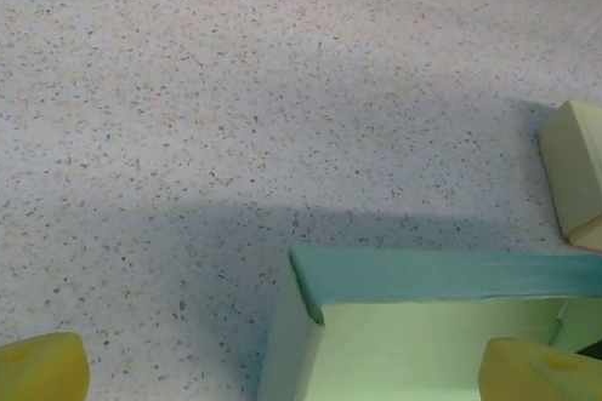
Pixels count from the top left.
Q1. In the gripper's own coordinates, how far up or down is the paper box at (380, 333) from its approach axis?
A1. 86 mm down

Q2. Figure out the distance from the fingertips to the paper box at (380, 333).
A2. approximately 136 mm

